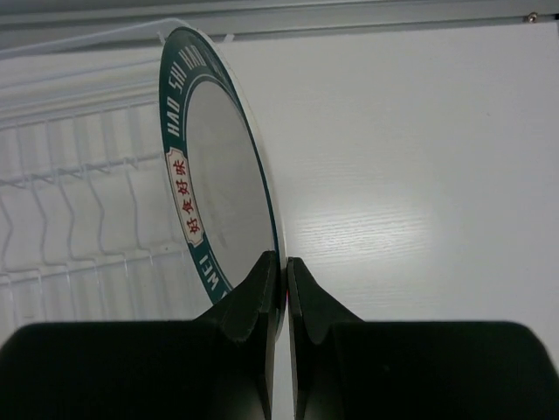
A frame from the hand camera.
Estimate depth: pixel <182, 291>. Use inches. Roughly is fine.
15 in.
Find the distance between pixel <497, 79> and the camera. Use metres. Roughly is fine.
The depth is 0.40 m.
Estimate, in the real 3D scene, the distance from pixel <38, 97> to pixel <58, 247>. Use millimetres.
Estimated: 173 mm.
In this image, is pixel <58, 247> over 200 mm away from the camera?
Yes
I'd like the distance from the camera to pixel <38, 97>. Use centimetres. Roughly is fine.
It's about 39 cm away.
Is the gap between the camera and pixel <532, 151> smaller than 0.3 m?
No
